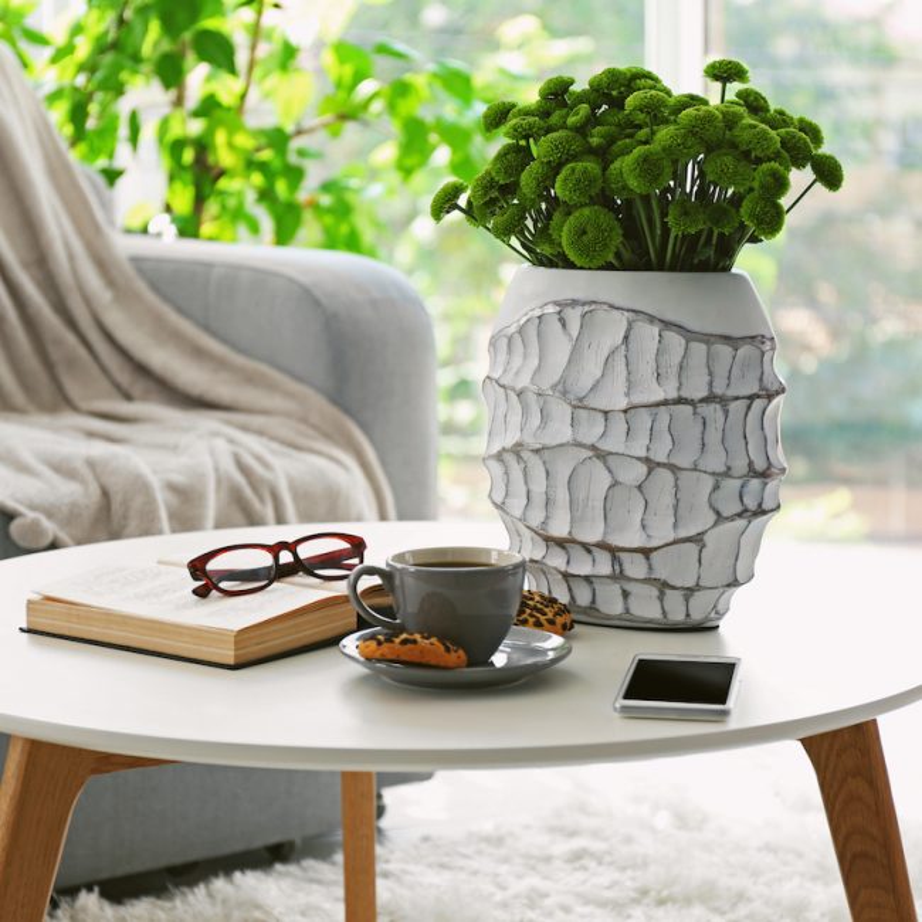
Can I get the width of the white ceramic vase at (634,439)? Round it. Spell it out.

twenty centimetres

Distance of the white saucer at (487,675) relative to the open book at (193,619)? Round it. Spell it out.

twenty-one centimetres

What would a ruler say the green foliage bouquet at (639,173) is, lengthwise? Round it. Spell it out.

twenty-seven centimetres

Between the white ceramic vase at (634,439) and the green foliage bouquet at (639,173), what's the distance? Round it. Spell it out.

eighteen centimetres

